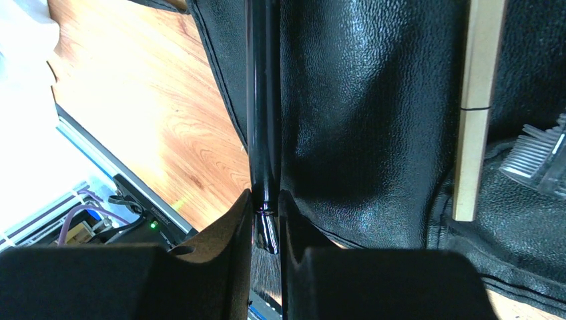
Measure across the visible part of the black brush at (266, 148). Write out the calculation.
Actual size ≈ 1.4 cm
Edges: (248, 149), (280, 148)
Size in the image = √((280 - 248)² + (149 - 148)²) = 32 px
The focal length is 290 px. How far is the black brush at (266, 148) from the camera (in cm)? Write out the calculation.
Distance = focal length · actual size / size in the image = 290 · 1.4 / 32 = 12.7 cm
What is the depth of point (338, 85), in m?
0.101
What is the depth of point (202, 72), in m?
0.153
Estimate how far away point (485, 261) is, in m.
0.108
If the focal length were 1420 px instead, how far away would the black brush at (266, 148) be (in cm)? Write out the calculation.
Distance = focal length · actual size / size in the image = 1420 · 1.4 / 32 = 62.1 cm
